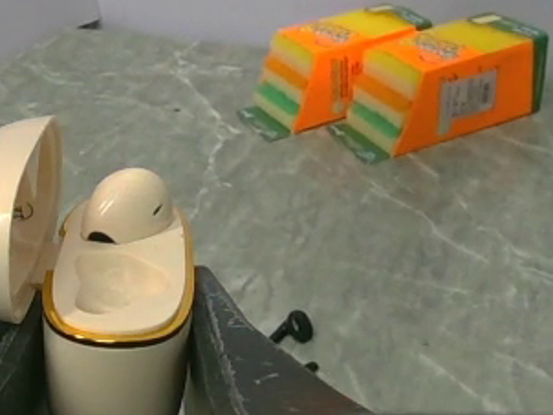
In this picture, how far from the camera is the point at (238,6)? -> 33.3 in
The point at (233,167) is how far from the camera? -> 23.2 in
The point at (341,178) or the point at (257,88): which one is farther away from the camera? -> the point at (257,88)
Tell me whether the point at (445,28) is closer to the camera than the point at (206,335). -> nope
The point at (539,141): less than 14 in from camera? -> nope
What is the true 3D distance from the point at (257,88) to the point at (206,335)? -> 22.8 in
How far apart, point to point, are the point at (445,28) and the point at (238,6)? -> 12.0 in
